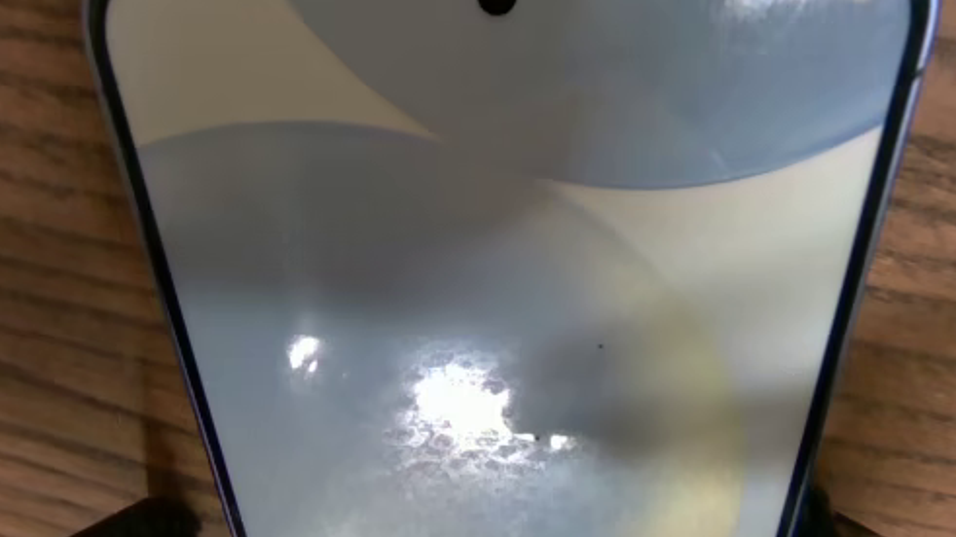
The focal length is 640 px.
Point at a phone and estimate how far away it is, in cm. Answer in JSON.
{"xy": [511, 331], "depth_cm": 7.2}
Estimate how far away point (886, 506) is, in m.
0.09
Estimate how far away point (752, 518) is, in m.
0.09
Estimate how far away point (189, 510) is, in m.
0.10
